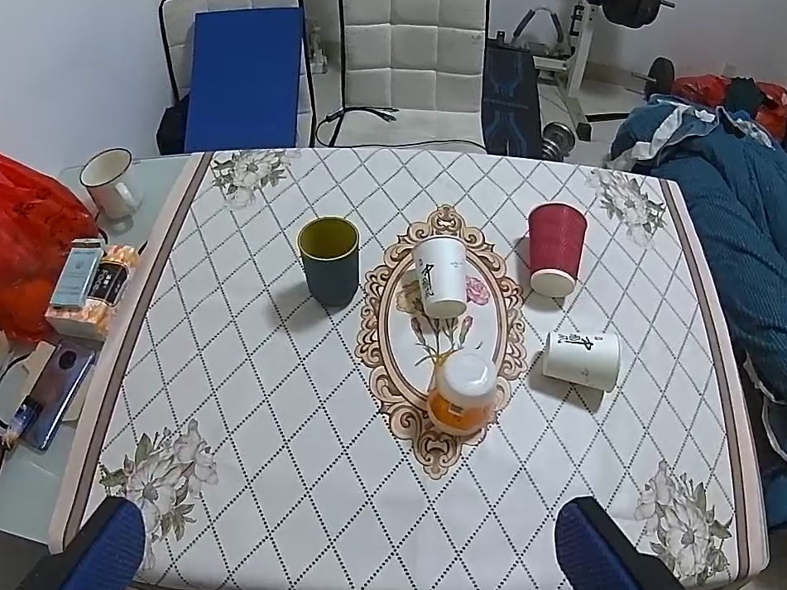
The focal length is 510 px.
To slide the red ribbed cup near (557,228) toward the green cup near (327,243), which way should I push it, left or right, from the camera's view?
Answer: left
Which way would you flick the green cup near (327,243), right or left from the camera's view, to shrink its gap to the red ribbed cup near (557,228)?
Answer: right
